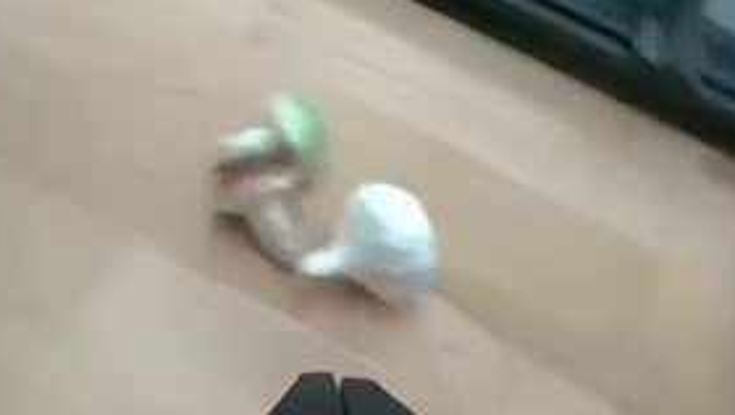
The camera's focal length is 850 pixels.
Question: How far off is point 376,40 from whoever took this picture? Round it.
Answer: 35 cm

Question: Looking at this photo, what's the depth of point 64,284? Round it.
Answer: 26 cm

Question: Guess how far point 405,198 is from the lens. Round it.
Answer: 28 cm

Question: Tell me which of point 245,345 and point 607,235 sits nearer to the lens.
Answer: Point 245,345

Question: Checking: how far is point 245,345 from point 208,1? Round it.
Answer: 14 cm

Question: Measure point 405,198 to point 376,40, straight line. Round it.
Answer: 10 cm

